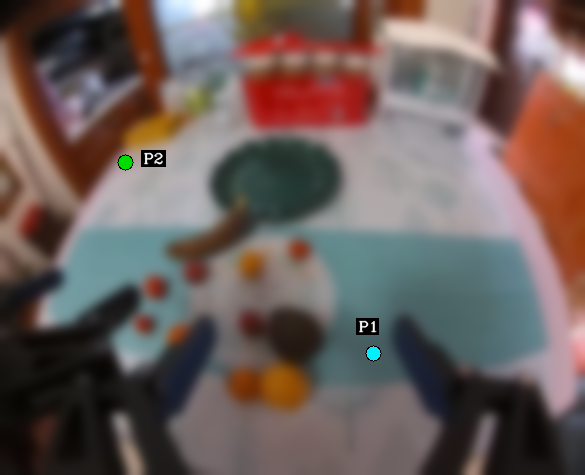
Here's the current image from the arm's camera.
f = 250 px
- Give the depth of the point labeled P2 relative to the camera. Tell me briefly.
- 0.583 m from the camera.
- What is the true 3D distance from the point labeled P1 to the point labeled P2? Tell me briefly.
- It's about 0.769 m.
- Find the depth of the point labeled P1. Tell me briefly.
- Maybe 0.270 m.
